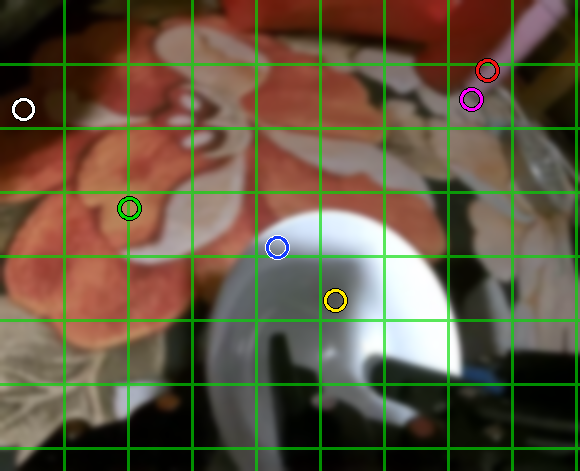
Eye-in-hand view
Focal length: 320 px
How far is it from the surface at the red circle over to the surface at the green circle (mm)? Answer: About 452 millimetres
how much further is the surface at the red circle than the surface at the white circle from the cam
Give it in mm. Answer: About 160 millimetres
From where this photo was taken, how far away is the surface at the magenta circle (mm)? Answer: About 369 millimetres
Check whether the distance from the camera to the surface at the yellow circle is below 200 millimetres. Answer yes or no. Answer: Yes
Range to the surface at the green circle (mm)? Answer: About 171 millimetres
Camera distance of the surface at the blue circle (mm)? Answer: About 120 millimetres
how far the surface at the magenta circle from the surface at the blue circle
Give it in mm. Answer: About 418 millimetres
